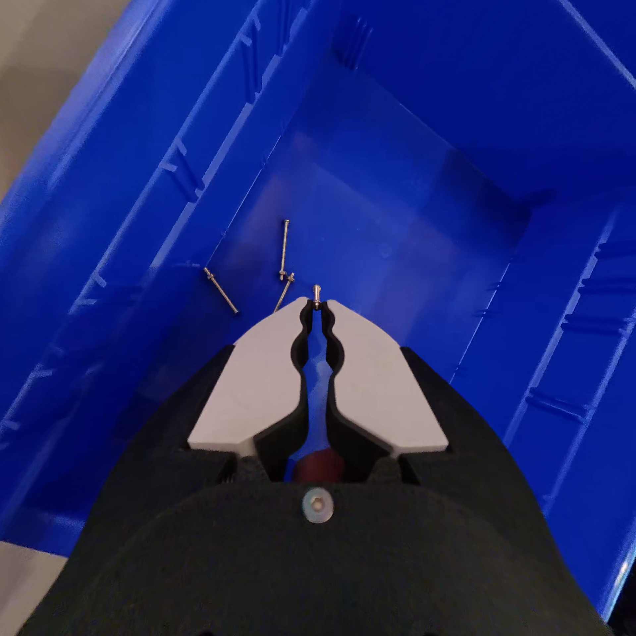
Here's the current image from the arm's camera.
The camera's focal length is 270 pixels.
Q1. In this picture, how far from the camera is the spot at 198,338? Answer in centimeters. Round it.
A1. Somewhere near 15 cm.

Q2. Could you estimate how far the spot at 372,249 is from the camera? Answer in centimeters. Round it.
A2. About 18 cm.

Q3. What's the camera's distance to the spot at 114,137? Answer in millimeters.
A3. It's about 61 mm away.

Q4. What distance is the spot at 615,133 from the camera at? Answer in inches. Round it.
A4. I'd estimate 5 in.

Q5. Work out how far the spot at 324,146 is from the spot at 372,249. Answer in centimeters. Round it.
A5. That's roughly 7 cm.

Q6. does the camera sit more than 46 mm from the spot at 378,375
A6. Yep.

